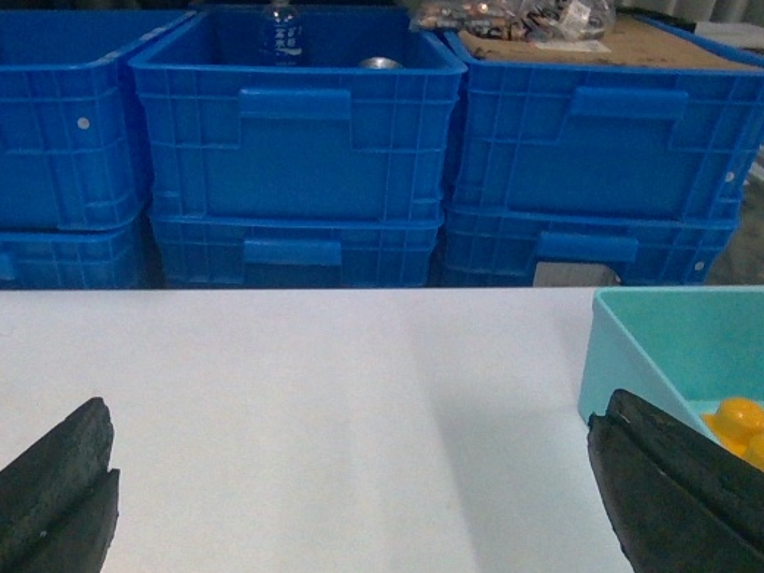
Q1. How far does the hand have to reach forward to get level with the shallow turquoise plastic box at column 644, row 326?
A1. 27.1 centimetres.

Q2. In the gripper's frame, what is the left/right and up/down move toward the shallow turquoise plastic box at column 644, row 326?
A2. 23.6 centimetres to the right; 18.1 centimetres down.

